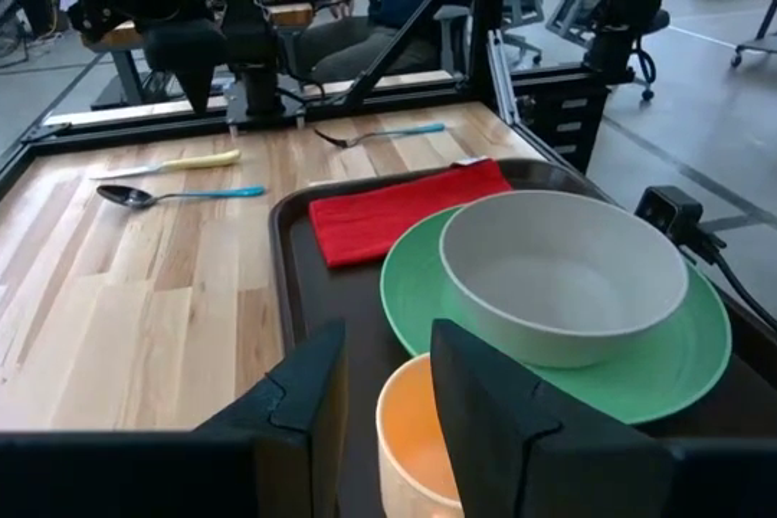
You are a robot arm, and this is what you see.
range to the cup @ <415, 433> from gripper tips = 19 centimetres
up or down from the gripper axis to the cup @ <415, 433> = down
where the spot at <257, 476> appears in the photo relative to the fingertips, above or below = below
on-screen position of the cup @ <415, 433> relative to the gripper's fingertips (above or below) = below
